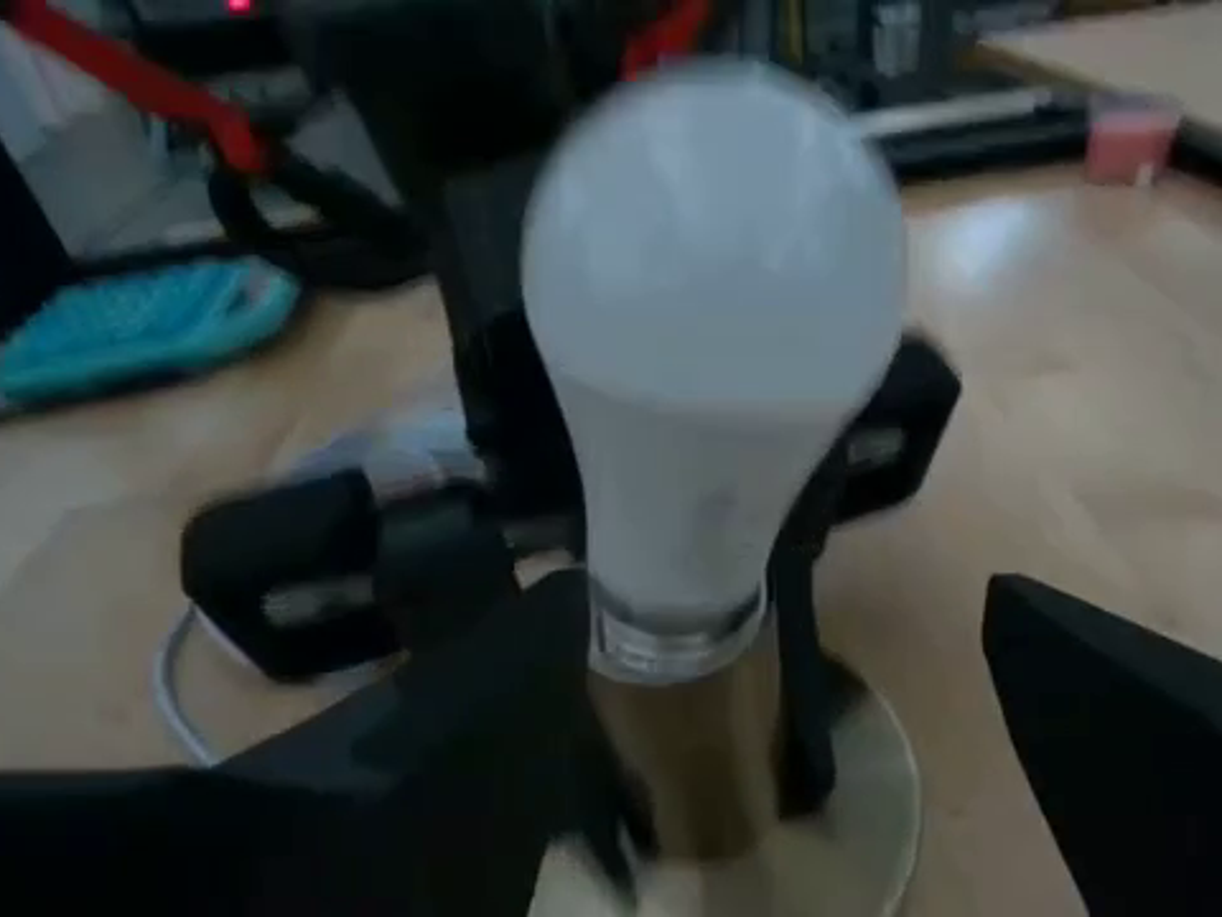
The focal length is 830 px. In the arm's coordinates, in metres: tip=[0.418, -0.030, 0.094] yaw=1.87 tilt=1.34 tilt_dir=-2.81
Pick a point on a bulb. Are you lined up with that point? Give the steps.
Bulb: pixel (716, 227)
Spot straight below the gripper: below the picture
Gap right in the picture ~ -0.004 m
Gap up in the picture ~ 0.010 m
Picture right, in the arm's axes = (cos(yaw), sin(yaw)) = (cos(1.87), sin(1.87)) = (-0.295, 0.956)
Picture up, in the arm's axes = (-sin(yaw), cos(yaw)) = (-0.956, -0.295)
Move = gap right * picture right + gap up * picture up = -0.004 * (-0.295, 0.956) + 0.010 * (-0.956, -0.295) = (-0.008, -0.007) m
New position = tip + move = (0.418, -0.030) + (-0.008, -0.007) = (0.410, -0.037) m
Length of the move = sqrt((-0.008)**2 + (-0.007)**2) = 0.011 m
Lined up (within 0.02 m)? 0.011 < 0.02, so yes
